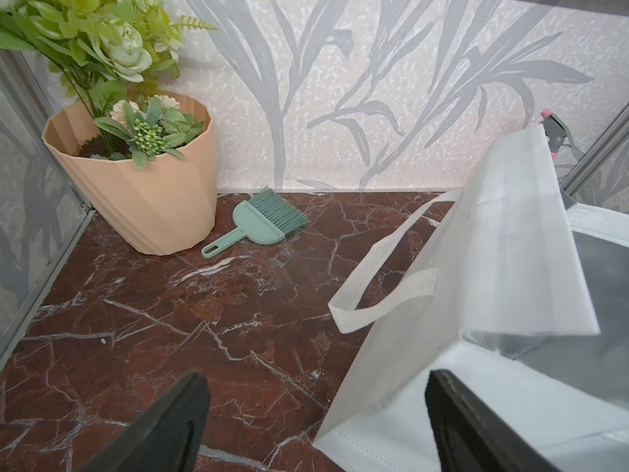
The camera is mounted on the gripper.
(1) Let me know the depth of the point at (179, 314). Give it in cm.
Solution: ~38.0 cm.
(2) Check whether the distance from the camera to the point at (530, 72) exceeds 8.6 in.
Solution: Yes.
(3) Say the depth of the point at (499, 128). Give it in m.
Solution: ~0.610 m.
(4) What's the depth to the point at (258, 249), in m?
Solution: ~0.473 m.
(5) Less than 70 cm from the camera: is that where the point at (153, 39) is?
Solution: Yes.
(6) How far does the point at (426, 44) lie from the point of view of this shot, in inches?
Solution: ~18.5 in.
